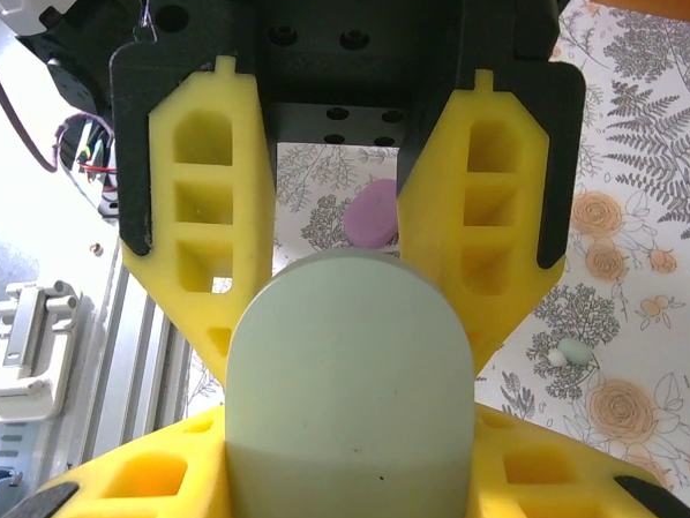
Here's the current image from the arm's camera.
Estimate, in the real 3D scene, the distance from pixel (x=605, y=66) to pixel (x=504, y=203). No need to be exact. Roughly 0.41 m
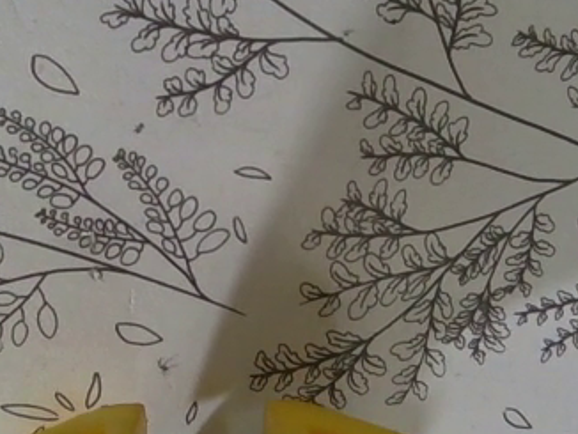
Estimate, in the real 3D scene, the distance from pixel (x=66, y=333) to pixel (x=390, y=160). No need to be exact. Roughly 0.05 m
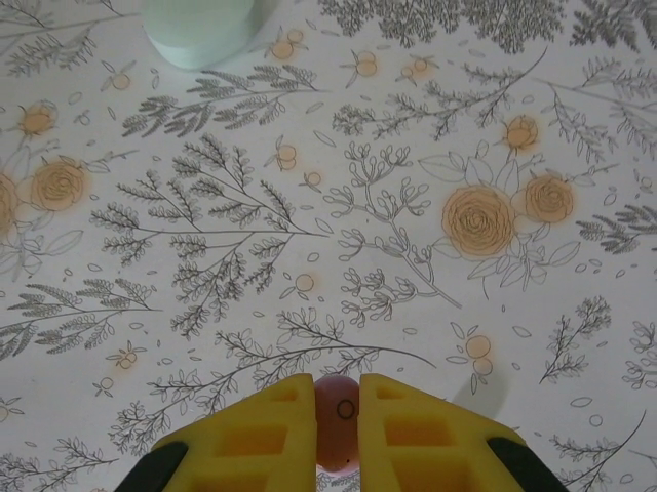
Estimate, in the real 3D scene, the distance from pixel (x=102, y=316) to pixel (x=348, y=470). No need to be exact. Roughly 0.16 m
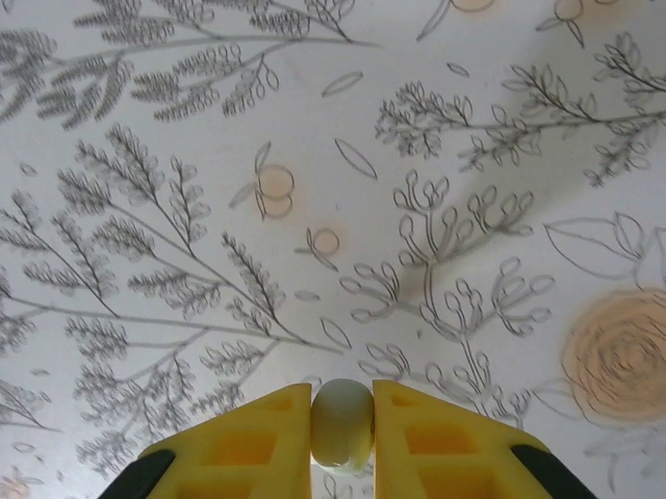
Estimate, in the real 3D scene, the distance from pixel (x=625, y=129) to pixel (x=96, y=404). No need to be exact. Roughly 0.17 m
